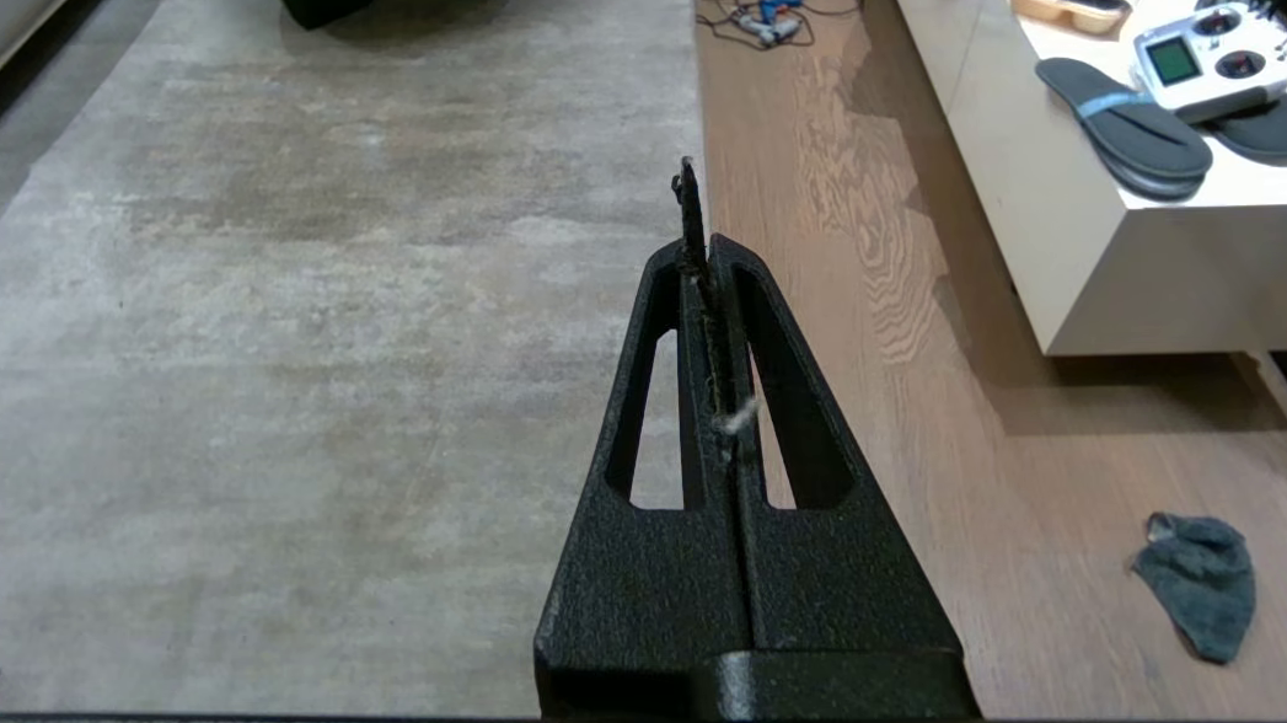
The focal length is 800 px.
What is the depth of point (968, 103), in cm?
139.5
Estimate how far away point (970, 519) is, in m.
1.104
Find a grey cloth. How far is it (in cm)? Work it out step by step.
Location: (1194, 562)
Edges: (1164, 606), (1246, 549)
Size in pixels = √((1246 − 1164)² + (606 − 549)²) = 100 px
Physical size ≈ 12.1 cm
Distance = focal length × physical size ÷ size in pixels = 800 × 12.1 ÷ 100 = 96.8 cm
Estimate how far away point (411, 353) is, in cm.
131.6
